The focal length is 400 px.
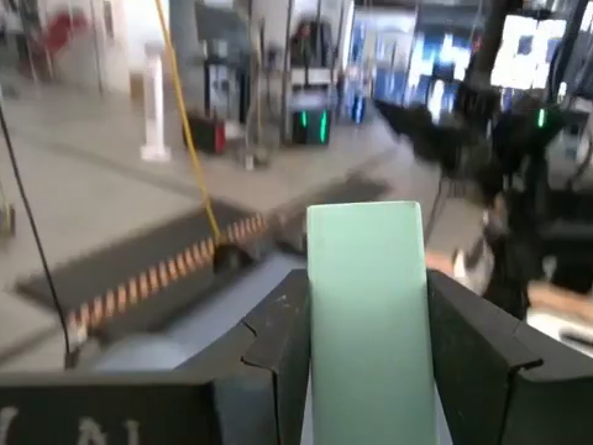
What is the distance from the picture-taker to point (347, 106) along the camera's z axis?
4.734m

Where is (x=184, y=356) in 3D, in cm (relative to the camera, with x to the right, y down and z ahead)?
(-9.6, 11.6, 35.4)

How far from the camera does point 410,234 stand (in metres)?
0.098

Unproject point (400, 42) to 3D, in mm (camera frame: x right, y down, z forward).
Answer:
(1138, -1955, 4277)

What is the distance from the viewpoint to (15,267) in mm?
2060

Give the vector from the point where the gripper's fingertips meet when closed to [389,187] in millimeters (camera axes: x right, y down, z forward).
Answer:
(838, -343, 3509)

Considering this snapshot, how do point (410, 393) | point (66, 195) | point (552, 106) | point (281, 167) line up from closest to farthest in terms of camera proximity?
point (410, 393)
point (552, 106)
point (66, 195)
point (281, 167)

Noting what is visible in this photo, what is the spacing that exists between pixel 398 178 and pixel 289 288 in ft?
12.887

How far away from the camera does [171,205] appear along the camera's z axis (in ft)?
9.406

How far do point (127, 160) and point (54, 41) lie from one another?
205.2 cm

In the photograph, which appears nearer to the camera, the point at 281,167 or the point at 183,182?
the point at 183,182

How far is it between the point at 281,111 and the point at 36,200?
2.564m

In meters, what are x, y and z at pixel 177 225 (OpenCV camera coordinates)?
(-0.746, 0.020, 2.592)

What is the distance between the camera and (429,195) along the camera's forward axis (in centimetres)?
350.1

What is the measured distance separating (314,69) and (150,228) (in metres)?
2.829

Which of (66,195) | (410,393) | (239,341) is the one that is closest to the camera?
(239,341)

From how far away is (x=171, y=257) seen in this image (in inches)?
88.08

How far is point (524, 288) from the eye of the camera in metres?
0.517

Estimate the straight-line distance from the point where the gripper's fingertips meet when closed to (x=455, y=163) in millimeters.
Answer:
351

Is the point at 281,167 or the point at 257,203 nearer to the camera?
the point at 257,203

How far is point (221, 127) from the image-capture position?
3.986 meters

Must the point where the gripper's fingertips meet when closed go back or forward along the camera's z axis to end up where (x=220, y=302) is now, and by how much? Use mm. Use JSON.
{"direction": "forward", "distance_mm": 443}

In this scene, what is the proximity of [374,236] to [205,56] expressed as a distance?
4.463 m

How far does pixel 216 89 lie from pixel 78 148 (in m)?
1.429

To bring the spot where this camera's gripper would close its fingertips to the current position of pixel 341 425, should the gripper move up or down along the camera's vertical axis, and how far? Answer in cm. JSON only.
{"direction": "down", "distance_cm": 2.7}

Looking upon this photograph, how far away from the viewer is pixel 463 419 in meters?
0.076

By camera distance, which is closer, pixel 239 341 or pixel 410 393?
pixel 239 341
